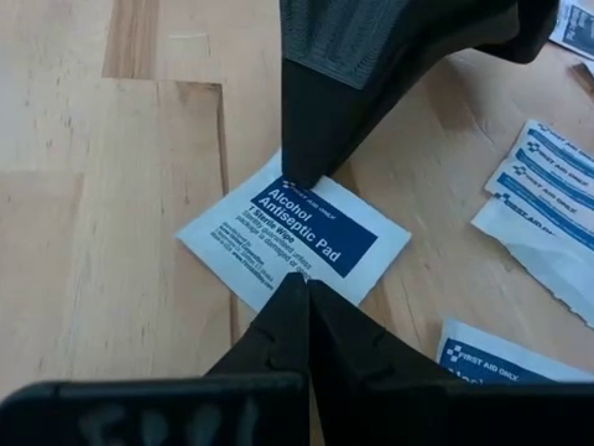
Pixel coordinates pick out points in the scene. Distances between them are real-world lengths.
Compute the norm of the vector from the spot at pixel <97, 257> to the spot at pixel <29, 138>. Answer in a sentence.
That's roughly 5.3 centimetres.
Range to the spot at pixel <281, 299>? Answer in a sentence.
I'd say 9.1 centimetres.
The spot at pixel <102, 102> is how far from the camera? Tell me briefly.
About 14.1 centimetres.
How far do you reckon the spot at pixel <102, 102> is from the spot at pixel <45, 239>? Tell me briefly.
About 5.7 centimetres, straight-line.
